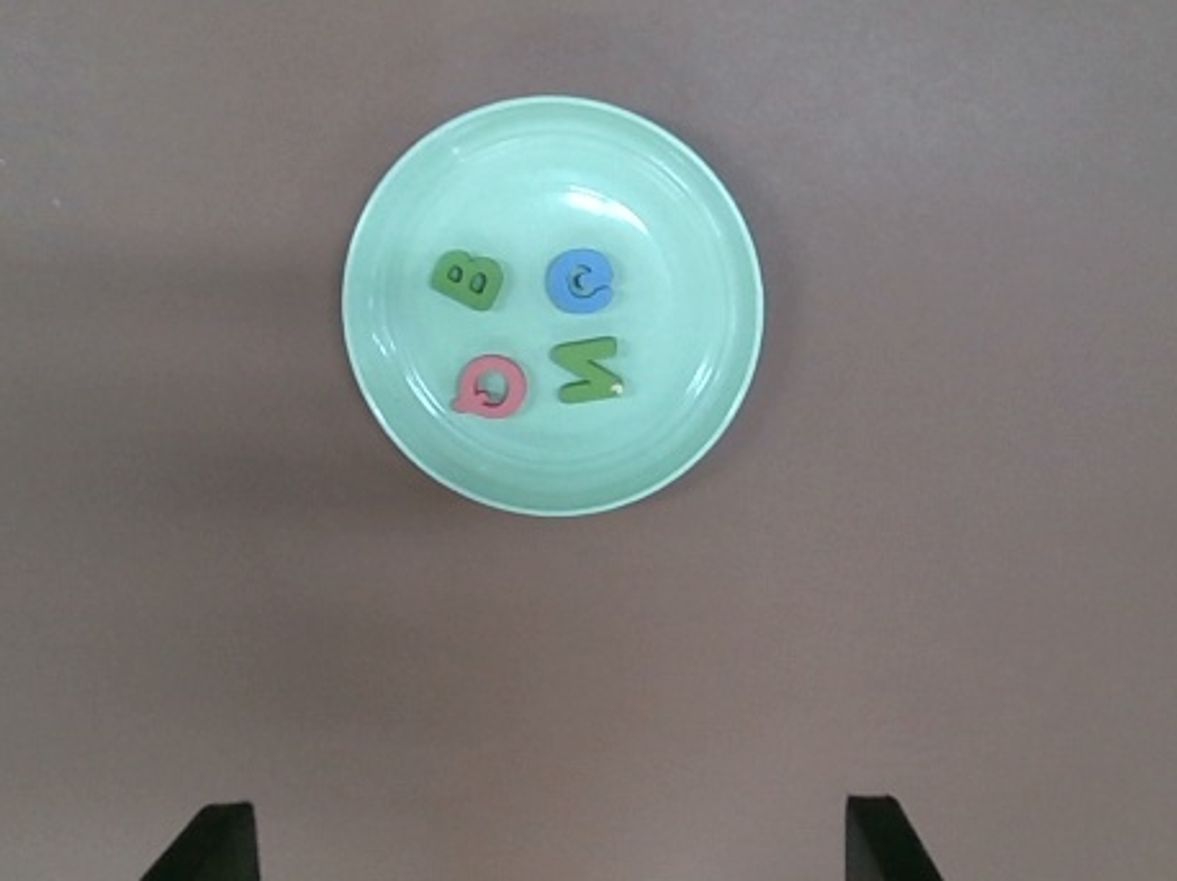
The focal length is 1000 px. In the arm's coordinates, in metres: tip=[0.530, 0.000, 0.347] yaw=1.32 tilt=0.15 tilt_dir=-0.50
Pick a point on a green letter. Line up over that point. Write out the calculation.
Green letter: pixel (597, 383)
Going straight down, the gripper lands at: (614, 393)
Gap right in the picture: about -0.008 m
Gap up in the picture: about 0.004 m
Picture right, in the arm's axes = (cos(yaw), sin(yaw)) = (cos(1.32), sin(1.32)) = (0.248, 0.969)
Picture up, in the arm's axes = (-sin(yaw), cos(yaw)) = (-0.969, 0.248)
Move = gap right * picture right + gap up * picture up = -0.008 * (0.248, 0.969) + 0.004 * (-0.969, 0.248) = (-0.006, -0.007) m
Target = tip + move = (0.530, 0.000) + (-0.006, -0.007) = (0.524, -0.007) m
Length of the move = sqrt((-0.006)^2 + (-0.007)^2) = 0.009 m
Lined up to begin with (within 0.02 m)? 0.009 < 0.02, so yes
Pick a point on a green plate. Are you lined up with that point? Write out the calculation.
Green plate: pixel (556, 306)
Going straight down, the gripper lands at: (614, 393)
Gap right in the picture: about -0.027 m
Gap up in the picture: about 0.043 m
Picture right, in the arm's axes = (cos(yaw), sin(yaw)) = (cos(1.32), sin(1.32)) = (0.248, 0.969)
Picture up, in the arm's axes = (-sin(yaw), cos(yaw)) = (-0.969, 0.248)
Move = gap right * picture right + gap up * picture up = -0.027 * (0.248, 0.969) + 0.043 * (-0.969, 0.248) = (-0.048, -0.015) m
Target = tip + move = (0.530, 0.000) + (-0.048, -0.015) = (0.482, -0.015) m
Length of the move = sqrt((-0.048)^2 + (-0.015)^2) = 0.050 m
Lined up (within 0.02 m)? 0.050 >= 0.02, so no
